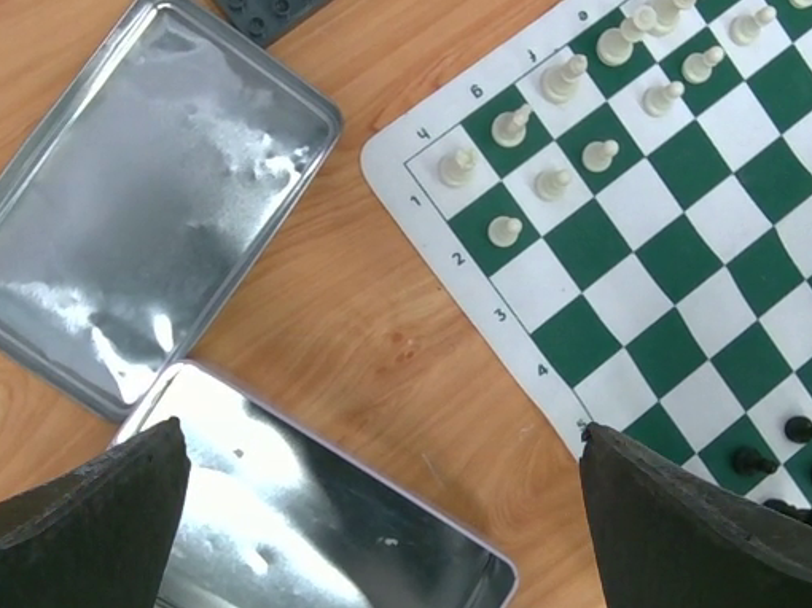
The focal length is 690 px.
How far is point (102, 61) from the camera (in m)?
0.34
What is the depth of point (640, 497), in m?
0.12
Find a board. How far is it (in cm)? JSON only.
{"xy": [693, 285], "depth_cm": 37.7}
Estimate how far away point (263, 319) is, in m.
0.35
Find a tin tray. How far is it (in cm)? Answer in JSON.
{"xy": [117, 231], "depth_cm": 34.1}
